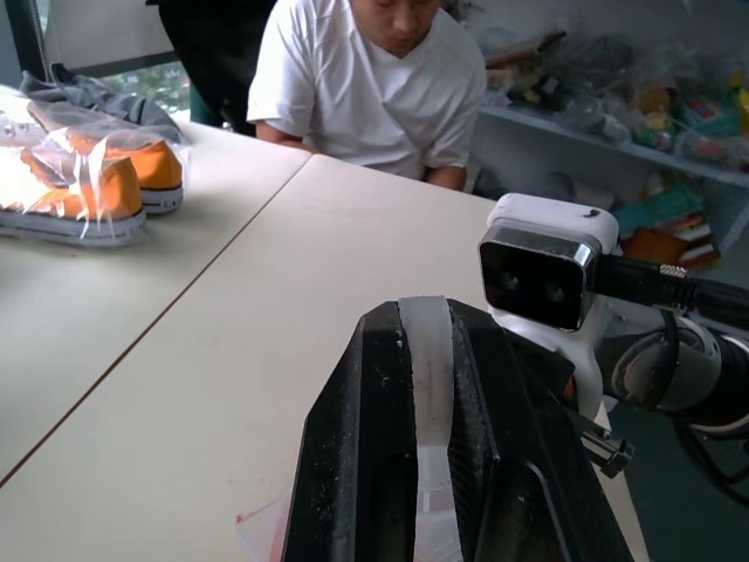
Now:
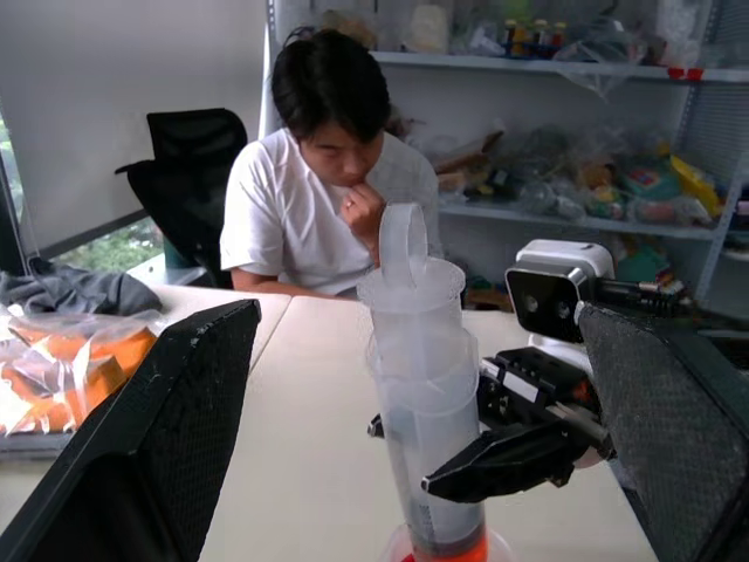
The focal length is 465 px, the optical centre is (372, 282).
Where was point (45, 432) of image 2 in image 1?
[59, 216]
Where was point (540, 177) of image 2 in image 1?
[592, 91]
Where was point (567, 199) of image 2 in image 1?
[614, 119]
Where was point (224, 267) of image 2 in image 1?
[249, 119]
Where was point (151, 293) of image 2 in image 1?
[172, 123]
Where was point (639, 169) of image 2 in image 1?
[702, 99]
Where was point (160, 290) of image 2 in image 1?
[182, 123]
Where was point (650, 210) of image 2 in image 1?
[700, 145]
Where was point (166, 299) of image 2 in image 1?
[187, 132]
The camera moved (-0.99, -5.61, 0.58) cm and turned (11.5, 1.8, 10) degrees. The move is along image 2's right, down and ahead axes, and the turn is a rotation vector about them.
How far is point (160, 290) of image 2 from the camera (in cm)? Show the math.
Match in image 1: (182, 123)
Lens distortion: small
Corrected for the turn = (182, 123) rotated by (-11.5, -1.8, -10) degrees = (156, 255)
Parallax in y = 255 − 290 = -35 px
Pixels from centre = 255 − 282 = -27 px
Depth = (focal length × move down − pixels from centre × move ahead) ÷ parallax = (465 × (-5.61) − (-27) × 0.58) ÷ (-35) = (-2608.65 − (-15.66)) ÷ (-35) = -2592.99 ÷ (-35) = 74.1 cm
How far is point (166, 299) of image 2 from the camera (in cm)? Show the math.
Match in image 1: (187, 132)
Lens distortion: small
Corrected for the turn = (187, 132) rotated by (-11.5, -1.8, -10) degrees = (162, 263)
Parallax in y = 263 − 299 = -36 px
Pixels from centre = 263 − 282 = -19 px
Depth = (focal length × move down − pixels from centre × move ahead) ÷ parallax = (465 × (-5.61) − (-19) × 0.58) ÷ (-36) = (-2608.65 − (-11.02)) ÷ (-36) = -2597.63 ÷ (-36) = 72.2 cm
